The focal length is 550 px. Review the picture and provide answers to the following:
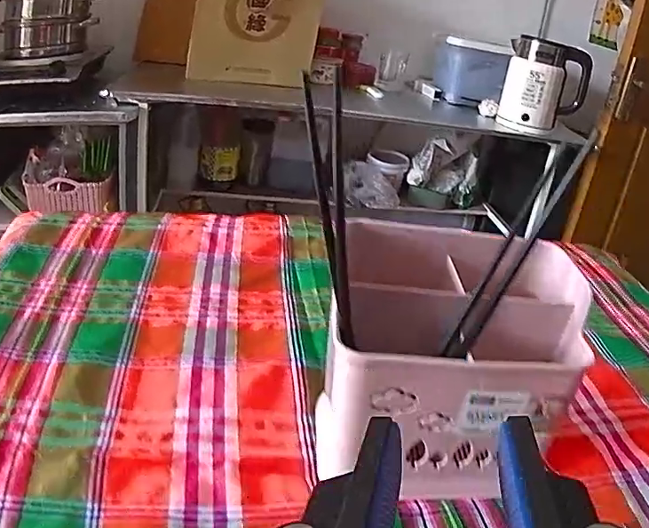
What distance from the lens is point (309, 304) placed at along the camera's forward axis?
19.42 inches

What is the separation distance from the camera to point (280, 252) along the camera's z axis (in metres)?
0.571

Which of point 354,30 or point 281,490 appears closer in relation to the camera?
point 281,490

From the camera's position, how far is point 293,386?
0.391 metres

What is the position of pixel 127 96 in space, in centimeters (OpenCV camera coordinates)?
(-43.8, -35.4, 108.7)

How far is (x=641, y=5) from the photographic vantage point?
1100 mm

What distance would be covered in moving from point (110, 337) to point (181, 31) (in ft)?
3.997

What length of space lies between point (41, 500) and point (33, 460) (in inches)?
1.27

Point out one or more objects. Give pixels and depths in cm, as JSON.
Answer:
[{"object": "steamer pot", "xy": [49, 9], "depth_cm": 108.0}, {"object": "pink utensil caddy", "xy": [457, 372], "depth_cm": 26.9}]

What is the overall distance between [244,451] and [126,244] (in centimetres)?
30.0

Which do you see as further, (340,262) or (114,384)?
(114,384)

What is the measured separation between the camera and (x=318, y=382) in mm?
398

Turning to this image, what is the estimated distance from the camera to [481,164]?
1.638 meters

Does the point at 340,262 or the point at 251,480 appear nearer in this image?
the point at 340,262

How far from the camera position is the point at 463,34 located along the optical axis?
1535mm

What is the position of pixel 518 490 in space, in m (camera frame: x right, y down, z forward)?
(0.032, 0.040, 0.085)

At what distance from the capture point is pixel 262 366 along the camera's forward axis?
1.337 ft

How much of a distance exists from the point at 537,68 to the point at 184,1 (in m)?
0.956
